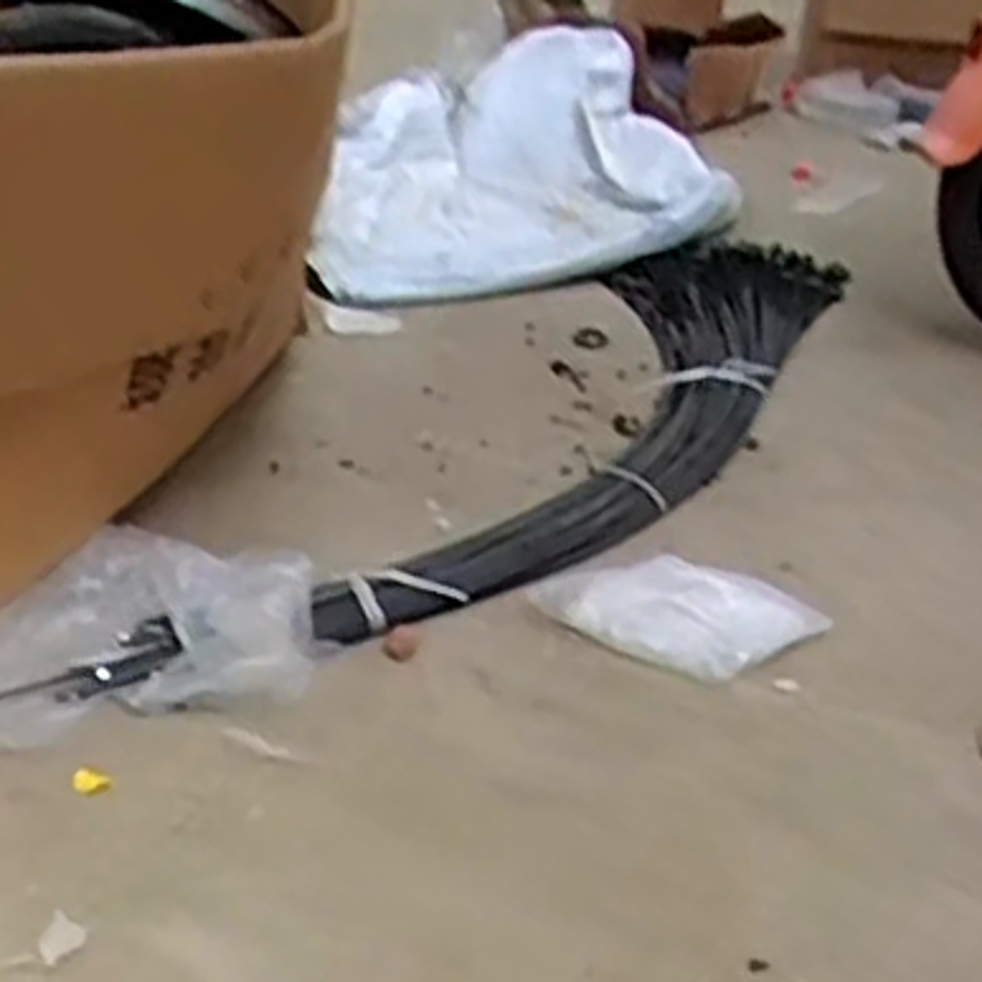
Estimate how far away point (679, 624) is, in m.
1.238
